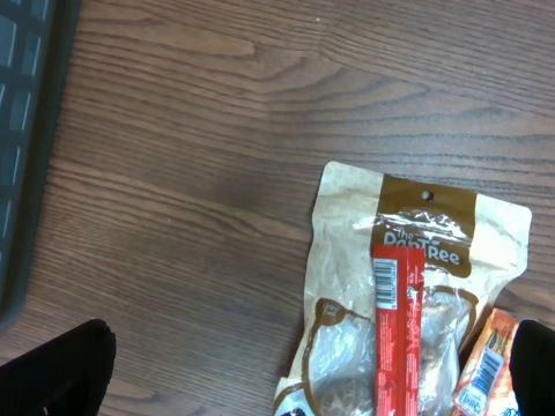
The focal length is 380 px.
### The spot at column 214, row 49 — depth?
286 mm

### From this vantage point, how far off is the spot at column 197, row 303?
300 mm

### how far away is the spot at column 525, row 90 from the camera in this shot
256 mm

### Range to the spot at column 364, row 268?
253 mm

